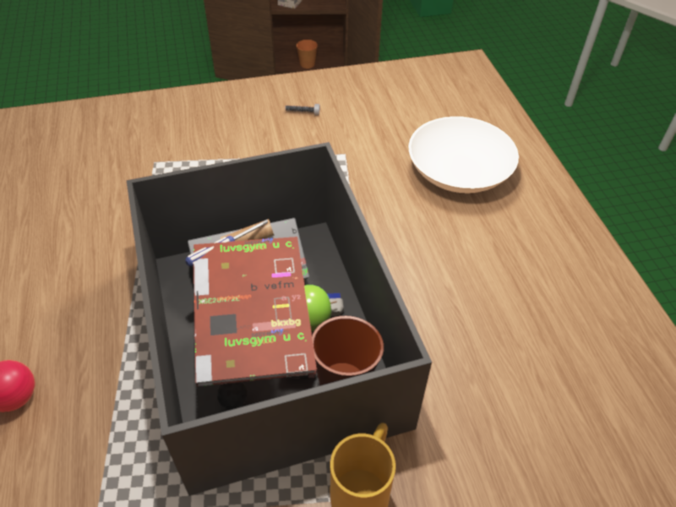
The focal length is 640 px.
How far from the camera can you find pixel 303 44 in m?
2.56

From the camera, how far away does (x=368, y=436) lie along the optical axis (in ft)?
2.40

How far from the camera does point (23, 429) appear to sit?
0.84m

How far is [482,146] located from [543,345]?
1.408ft

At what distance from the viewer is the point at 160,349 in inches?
30.40

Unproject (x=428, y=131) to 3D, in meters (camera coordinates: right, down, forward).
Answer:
(0.170, -0.229, 1.195)

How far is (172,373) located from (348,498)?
303 millimetres

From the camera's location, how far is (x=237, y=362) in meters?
0.76

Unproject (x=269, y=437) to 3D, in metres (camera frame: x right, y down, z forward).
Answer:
(-0.079, 0.210, 0.731)

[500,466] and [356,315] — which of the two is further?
[356,315]

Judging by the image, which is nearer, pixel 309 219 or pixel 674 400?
pixel 674 400

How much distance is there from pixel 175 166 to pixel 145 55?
1.68m

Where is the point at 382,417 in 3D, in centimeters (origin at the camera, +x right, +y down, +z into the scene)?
(5.4, 20.1, 78.3)

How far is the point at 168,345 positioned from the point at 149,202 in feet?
0.69

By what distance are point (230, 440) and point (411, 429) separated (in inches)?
9.99

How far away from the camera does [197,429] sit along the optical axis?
0.67m

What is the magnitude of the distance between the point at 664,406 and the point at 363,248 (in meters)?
0.46

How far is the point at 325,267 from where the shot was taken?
3.345 feet

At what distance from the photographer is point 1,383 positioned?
2.659 feet

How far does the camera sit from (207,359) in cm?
76.4

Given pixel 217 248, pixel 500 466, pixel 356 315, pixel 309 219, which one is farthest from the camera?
pixel 309 219

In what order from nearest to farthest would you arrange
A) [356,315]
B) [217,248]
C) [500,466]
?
1. [500,466]
2. [217,248]
3. [356,315]
